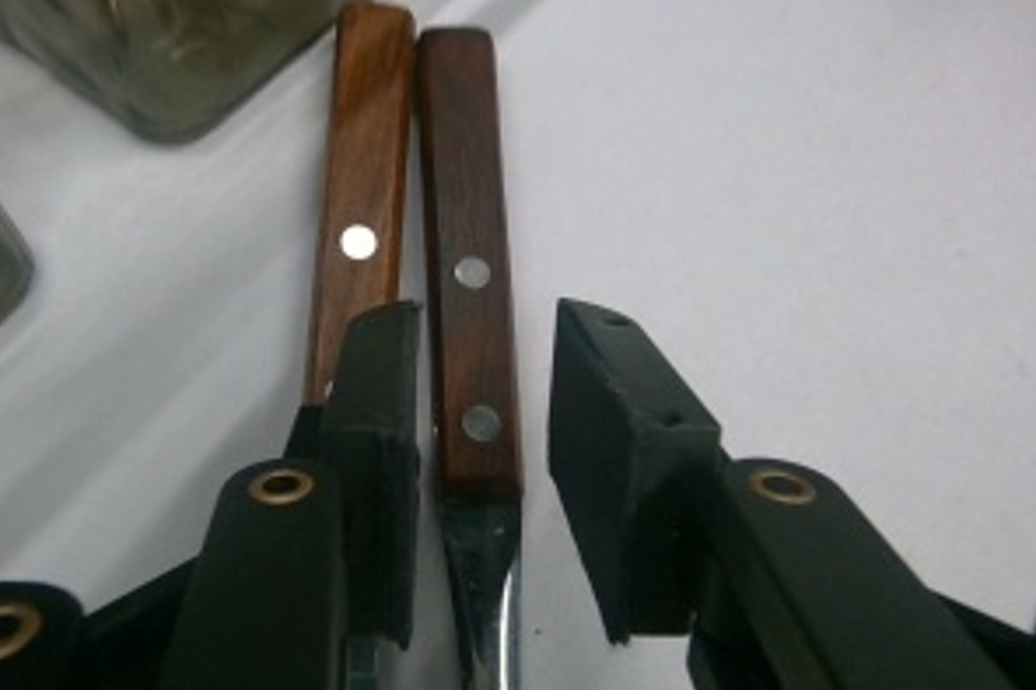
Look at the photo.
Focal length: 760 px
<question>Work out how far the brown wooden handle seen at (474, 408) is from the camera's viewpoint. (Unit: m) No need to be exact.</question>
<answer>Its depth is about 0.12 m.</answer>
